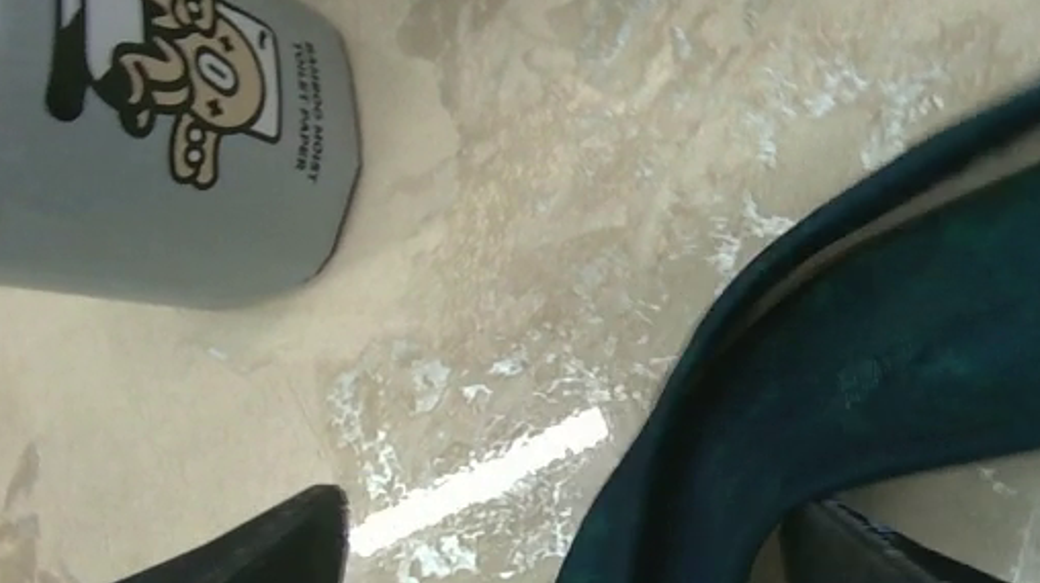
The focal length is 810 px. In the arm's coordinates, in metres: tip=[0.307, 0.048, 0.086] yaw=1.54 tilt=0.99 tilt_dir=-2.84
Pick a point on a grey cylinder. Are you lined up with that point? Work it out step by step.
Grey cylinder: pixel (125, 115)
Spot straight below the gripper: (658, 486)
Gap right in the picture: about -0.100 m
Gap up in the picture: about 0.084 m
Picture right, in the arm's axes = (cos(yaw), sin(yaw)) = (cos(1.54), sin(1.54)) = (0.031, 1.000)
Picture up, in the arm's axes = (-sin(yaw), cos(yaw)) = (-1.000, 0.031)
Move = gap right * picture right + gap up * picture up = -0.100 * (0.031, 1.000) + 0.084 * (-1.000, 0.031) = (-0.087, -0.097) m
Target = tip + move = (0.307, 0.048) + (-0.087, -0.097) = (0.220, -0.049) m
Distance to move = sqrt((-0.087)^2 + (-0.097)^2) = 0.130 m
Lined up (within 0.02 m)? 0.130 >= 0.02, so no
